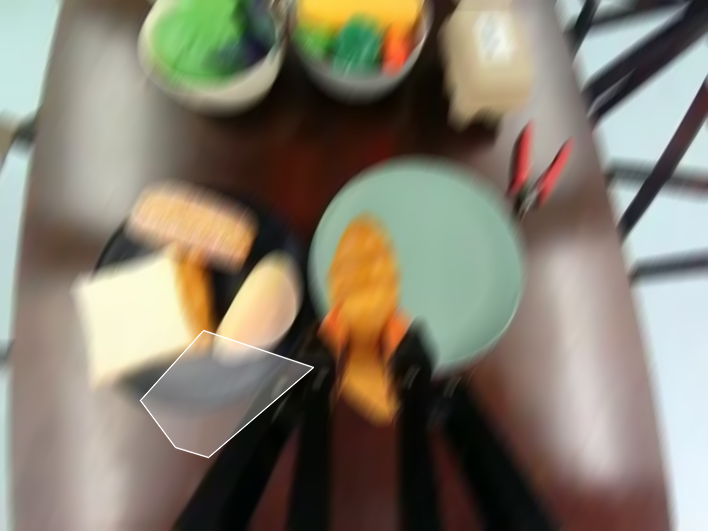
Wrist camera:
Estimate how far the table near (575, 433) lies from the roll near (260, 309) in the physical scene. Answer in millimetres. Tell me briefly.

Close to 400 mm.

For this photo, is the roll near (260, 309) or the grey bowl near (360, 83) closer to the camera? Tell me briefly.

That's the roll.

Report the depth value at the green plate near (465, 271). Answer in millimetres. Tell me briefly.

About 333 mm.

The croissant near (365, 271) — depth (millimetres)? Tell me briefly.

That's 171 mm.

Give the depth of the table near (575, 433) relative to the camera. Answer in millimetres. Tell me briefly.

Maybe 315 mm.

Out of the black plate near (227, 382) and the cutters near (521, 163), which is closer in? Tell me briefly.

Should be the black plate.

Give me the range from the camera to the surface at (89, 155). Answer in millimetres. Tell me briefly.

I'd estimate 342 mm.

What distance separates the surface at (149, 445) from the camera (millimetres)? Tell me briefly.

I'd estimate 294 mm.

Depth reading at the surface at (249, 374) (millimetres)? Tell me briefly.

It's roughly 302 mm from the lens.

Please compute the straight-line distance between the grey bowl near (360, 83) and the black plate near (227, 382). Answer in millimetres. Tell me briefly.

approx 390 mm

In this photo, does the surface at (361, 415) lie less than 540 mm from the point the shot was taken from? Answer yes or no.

Yes.

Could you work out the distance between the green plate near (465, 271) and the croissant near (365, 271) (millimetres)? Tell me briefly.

206 mm

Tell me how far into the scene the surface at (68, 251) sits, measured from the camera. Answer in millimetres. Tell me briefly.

Roughly 322 mm.

